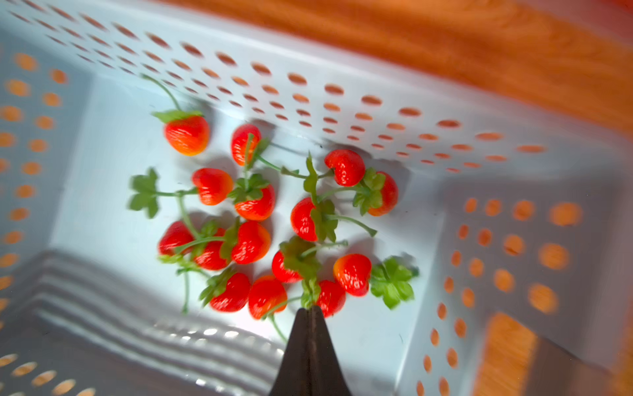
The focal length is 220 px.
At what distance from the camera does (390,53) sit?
155mm

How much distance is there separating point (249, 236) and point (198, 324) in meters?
0.08

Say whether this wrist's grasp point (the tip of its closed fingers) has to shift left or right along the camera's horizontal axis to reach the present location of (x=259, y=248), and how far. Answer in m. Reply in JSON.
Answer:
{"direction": "left", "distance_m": 0.034}

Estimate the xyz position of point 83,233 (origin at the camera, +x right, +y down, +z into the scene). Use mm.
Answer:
(-172, 28, 168)

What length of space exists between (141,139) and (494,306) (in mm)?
233

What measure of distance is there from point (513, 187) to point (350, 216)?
0.278ft

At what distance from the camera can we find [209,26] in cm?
7.8

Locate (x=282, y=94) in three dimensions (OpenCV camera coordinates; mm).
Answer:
(-14, -44, 106)

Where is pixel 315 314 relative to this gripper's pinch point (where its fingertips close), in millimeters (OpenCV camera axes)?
(1, -6, -7)

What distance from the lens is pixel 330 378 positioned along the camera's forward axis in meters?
0.06

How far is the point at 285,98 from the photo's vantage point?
10.9 cm

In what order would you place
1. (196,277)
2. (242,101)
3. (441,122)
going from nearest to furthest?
(441,122)
(242,101)
(196,277)

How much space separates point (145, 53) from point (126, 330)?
0.18 m

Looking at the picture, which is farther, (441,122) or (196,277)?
(196,277)

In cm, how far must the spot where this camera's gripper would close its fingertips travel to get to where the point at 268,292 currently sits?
5.6

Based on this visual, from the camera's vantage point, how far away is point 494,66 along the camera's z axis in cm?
14.9

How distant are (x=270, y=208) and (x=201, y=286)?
0.08 m

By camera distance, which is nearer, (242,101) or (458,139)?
(458,139)

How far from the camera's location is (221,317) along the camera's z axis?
159 mm

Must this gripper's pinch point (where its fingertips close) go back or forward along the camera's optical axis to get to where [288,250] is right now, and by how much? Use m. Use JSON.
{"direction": "forward", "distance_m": 0.043}

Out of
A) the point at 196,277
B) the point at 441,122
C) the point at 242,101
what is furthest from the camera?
the point at 196,277

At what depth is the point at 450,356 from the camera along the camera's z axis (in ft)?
0.37

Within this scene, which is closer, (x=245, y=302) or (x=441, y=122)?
(x=441, y=122)

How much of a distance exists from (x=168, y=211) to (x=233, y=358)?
11.0 centimetres

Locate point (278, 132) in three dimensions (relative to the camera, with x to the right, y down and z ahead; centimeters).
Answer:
(-2.3, -4.0, 15.6)

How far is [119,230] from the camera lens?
0.545 feet

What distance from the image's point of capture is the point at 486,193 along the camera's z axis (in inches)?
4.60
